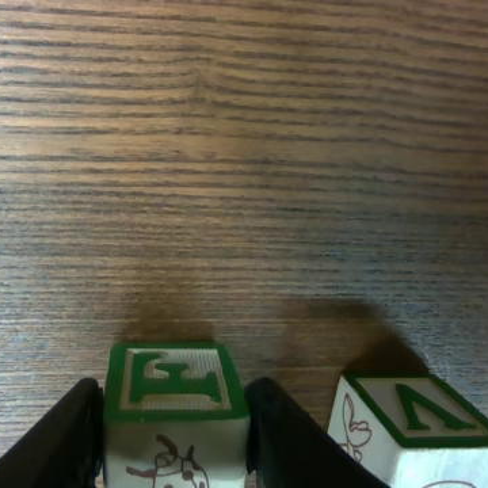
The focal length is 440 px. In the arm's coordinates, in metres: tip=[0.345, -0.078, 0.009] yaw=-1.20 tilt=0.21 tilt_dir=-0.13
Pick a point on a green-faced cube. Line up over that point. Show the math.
Green-faced cube: pixel (174, 399)
Where the gripper would land: (176, 401)
Error right in the picture ≈ -0.001 m
Error up in the picture ≈ 0.004 m
Picture right, in the arm's axes = (cos(yaw), sin(yaw)) = (cos(-1.20), sin(-1.20)) = (0.362, -0.932)
Picture up, in the arm's axes = (-sin(yaw), cos(yaw)) = (0.932, 0.362)
Move = error right × picture right + error up × picture up = -0.001 × (0.362, -0.932) + 0.004 × (0.932, 0.362) = (0.003, 0.002) m
Goal = tip + move = (0.345, -0.078) + (0.003, 0.002) = (0.348, -0.076) m
Distance to move = √(0.003² + 0.002²) = 0.004 m
Already lined up (within 0.02 m)? 0.004 < 0.02, so yes
